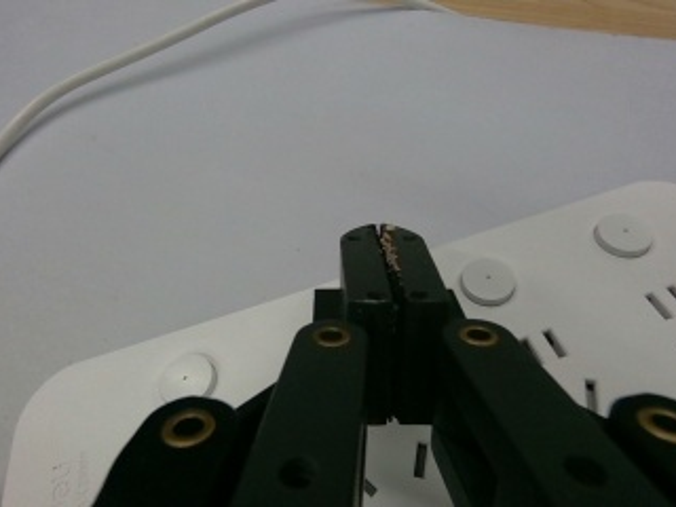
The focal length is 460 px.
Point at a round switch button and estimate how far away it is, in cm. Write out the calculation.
Location: (489, 282)
Opposite edges: (461, 282), (514, 282)
Apparent span = 514 - 461 = 53 px
Physical span ~ 1.4 cm
Distance = focal length * physical span / apparent span = 460 * 1.4 / 53 = 12.2 cm
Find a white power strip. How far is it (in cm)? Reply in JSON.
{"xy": [571, 307], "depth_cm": 11.9}
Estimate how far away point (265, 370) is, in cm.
11.8
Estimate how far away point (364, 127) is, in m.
0.223
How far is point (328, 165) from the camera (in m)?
0.210
